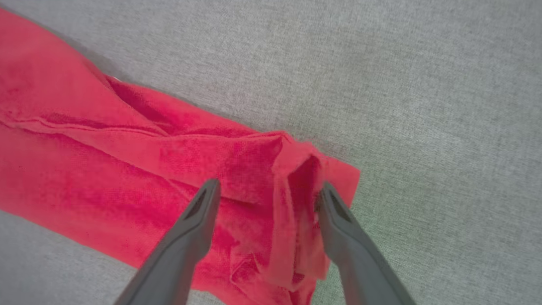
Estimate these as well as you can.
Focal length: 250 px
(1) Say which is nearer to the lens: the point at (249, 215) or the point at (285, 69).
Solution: the point at (249, 215)
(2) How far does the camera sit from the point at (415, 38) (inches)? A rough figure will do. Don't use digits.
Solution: six inches
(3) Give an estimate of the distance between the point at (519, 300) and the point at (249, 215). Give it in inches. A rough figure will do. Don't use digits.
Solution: six inches
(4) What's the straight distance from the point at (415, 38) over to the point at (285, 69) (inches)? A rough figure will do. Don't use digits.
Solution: three inches
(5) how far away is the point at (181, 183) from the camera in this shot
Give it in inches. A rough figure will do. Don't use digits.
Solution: six inches
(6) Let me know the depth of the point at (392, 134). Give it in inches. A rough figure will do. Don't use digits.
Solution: six inches
